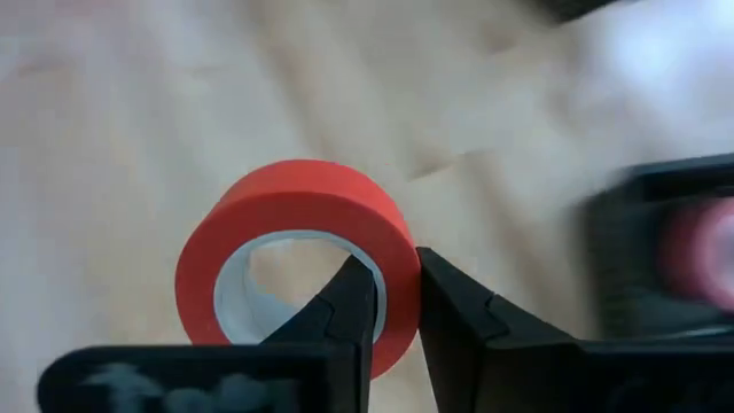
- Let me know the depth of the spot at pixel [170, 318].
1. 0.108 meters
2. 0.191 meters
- 2.
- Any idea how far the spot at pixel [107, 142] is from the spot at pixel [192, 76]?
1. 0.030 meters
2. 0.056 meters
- 2.
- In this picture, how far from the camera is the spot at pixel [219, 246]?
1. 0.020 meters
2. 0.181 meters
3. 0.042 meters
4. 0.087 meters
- 4.
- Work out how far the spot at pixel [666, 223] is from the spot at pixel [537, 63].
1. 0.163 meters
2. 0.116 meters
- 2.
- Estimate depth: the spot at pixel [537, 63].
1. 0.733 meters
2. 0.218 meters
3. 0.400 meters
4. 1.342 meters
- 2.
